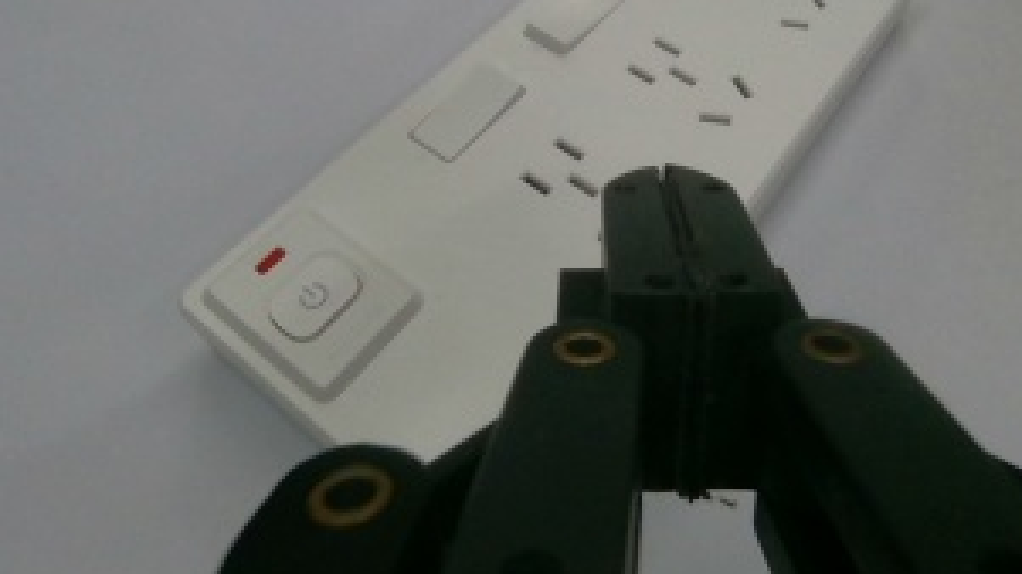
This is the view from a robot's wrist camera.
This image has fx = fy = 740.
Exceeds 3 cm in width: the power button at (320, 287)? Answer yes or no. no
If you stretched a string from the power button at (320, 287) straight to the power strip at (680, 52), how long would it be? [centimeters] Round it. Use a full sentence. The 3D distance between the power button at (320, 287) and the power strip at (680, 52) comes to 11 cm.
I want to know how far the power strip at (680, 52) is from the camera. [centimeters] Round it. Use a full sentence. The power strip at (680, 52) has a depth from the camera of 20 cm.
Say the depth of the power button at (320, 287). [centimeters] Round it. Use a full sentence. In this image, the depth of the power button at (320, 287) is roughly 15 cm.
